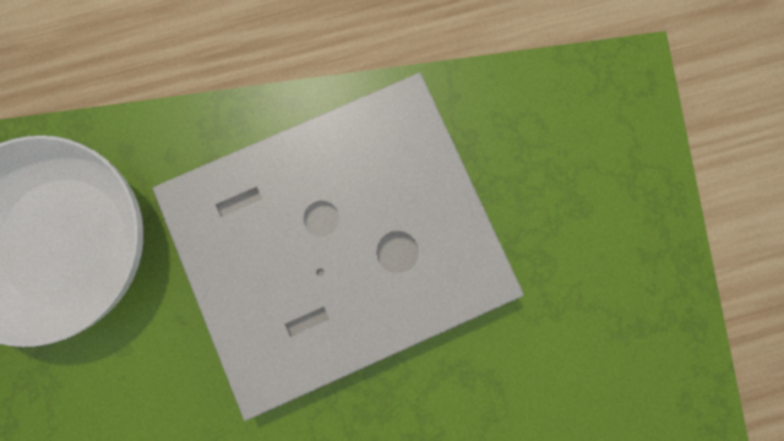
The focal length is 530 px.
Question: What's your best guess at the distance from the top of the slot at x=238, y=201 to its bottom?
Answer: 6 mm

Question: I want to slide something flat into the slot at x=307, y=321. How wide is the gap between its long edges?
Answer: 7 mm

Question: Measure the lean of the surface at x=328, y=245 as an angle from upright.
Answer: 90°

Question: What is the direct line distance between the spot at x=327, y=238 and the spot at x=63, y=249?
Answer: 141 mm

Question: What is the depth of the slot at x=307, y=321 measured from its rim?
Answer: 6 mm

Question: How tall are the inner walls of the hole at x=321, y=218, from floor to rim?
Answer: 5 mm

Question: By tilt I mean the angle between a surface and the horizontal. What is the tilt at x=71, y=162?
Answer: 41°

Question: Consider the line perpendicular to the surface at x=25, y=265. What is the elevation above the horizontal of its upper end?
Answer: 90°

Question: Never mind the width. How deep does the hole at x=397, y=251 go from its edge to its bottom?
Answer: 7 mm

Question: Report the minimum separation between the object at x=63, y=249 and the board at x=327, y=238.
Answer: 9 mm

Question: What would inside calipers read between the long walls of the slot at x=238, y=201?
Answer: 7 mm

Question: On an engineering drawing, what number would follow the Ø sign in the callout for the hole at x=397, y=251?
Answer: 21 mm

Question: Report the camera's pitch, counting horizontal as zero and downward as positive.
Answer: 84°

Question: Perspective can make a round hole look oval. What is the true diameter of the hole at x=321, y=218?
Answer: 18 mm

